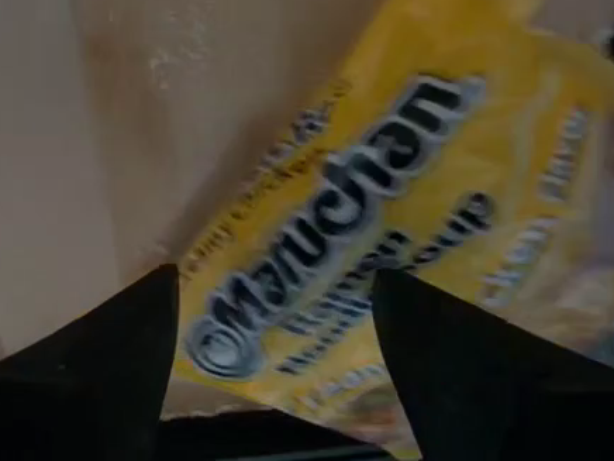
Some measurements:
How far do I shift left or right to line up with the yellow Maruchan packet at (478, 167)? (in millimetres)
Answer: 41 mm to the right
